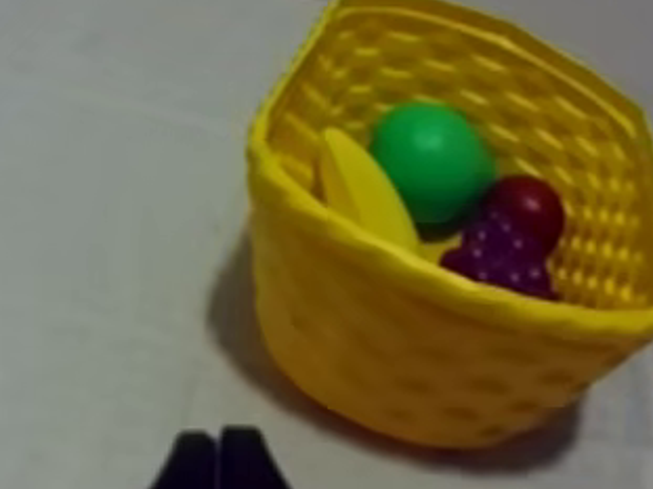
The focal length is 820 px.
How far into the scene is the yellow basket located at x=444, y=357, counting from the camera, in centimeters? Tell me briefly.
The distance from the camera to the yellow basket located at x=444, y=357 is 28.1 centimeters.

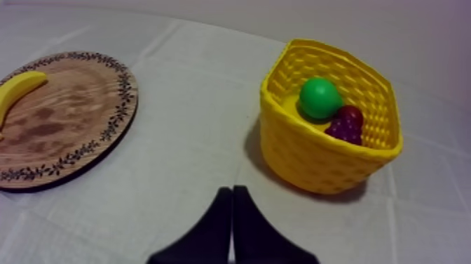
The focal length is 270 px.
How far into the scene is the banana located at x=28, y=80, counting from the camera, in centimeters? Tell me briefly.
The distance from the camera to the banana located at x=28, y=80 is 34.3 centimeters.

